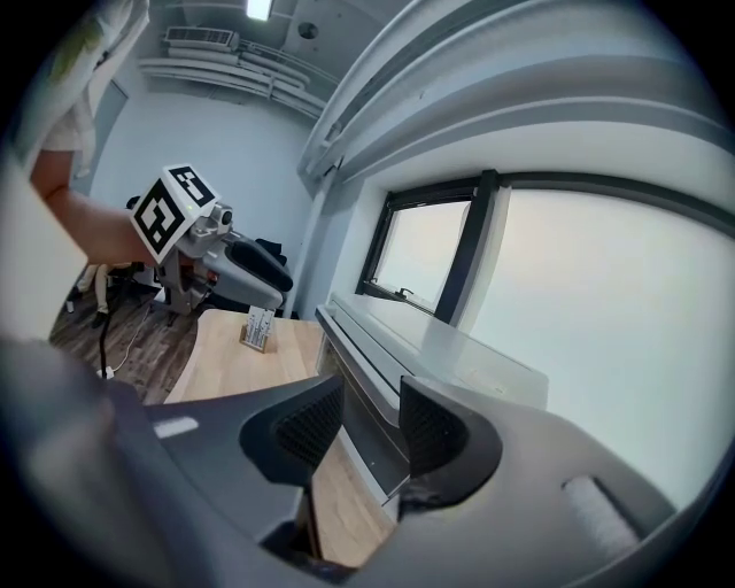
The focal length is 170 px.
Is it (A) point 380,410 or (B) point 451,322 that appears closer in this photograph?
(A) point 380,410

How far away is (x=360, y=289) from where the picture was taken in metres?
1.697

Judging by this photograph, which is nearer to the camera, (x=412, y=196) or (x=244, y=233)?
(x=412, y=196)

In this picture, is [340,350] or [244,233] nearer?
[340,350]

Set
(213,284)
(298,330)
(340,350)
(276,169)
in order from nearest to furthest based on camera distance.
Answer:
(213,284) < (340,350) < (298,330) < (276,169)

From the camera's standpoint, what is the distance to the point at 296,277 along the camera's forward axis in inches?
80.27

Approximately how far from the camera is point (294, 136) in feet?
5.563

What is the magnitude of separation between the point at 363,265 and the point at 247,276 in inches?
60.34

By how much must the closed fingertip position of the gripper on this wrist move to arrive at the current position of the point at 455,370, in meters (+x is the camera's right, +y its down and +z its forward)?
(0.107, 0.040, 0.075)

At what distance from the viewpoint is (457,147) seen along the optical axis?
0.660 meters

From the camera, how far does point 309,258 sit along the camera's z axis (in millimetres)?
2076

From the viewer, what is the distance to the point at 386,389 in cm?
15.9

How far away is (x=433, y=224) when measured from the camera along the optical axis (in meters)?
1.147

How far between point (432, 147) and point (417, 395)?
3.708 ft

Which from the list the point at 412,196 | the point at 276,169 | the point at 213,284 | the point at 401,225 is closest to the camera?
the point at 213,284

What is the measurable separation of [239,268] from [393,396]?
20.5 cm

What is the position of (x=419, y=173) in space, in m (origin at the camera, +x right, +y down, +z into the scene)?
(0.347, -0.819, 1.051)

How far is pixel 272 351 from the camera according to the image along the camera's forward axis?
0.515 meters

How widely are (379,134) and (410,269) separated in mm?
1055

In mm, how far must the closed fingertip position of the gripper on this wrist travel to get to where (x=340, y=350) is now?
134

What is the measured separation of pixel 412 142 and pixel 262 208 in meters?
1.850

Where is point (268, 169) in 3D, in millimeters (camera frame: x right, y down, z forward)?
(-1263, -1510, 1703)

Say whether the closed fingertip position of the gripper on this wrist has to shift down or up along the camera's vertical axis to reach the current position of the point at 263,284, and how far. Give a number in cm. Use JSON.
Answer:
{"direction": "up", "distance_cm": 6.0}

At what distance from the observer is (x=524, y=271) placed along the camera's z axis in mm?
643

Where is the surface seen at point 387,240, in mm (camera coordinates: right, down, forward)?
(164, -471, 1574)

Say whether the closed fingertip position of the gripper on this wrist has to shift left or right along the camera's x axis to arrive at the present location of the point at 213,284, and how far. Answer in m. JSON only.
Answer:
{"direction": "left", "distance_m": 0.152}

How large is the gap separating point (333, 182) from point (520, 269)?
6.753 feet
